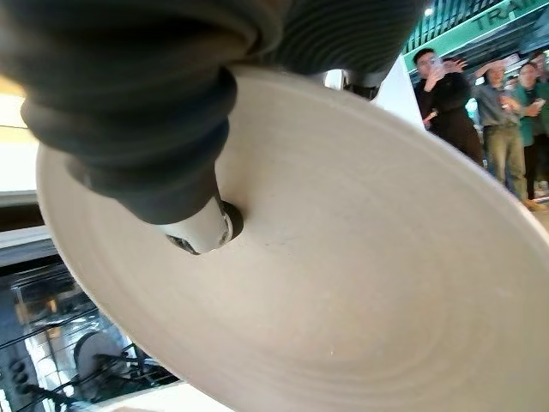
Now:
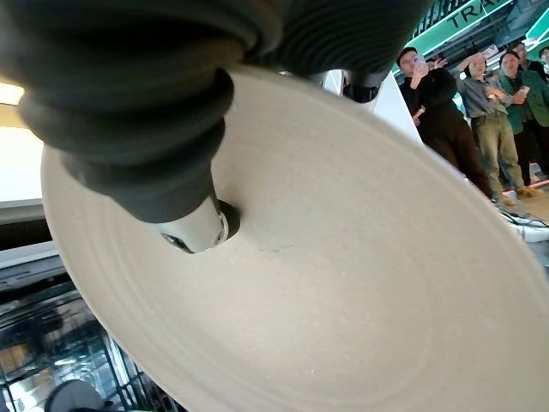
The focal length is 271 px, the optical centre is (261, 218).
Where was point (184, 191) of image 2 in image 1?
on the gripper
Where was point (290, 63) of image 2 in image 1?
on the gripper
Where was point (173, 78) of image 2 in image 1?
on the gripper
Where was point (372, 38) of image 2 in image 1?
on the gripper
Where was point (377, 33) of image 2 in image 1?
on the gripper
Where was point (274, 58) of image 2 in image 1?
on the gripper
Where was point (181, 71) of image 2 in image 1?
on the gripper
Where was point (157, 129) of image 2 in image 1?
on the gripper
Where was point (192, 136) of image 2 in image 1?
on the gripper
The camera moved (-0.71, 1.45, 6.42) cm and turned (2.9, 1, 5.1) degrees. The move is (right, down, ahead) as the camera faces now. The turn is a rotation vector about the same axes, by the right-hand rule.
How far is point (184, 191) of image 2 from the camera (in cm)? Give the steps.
In image 1: it moves with the camera, so can't triangulate
Depth ≈ 6.4 cm
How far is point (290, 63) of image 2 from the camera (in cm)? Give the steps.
In image 1: it moves with the camera, so can't triangulate
Depth ≈ 6.5 cm
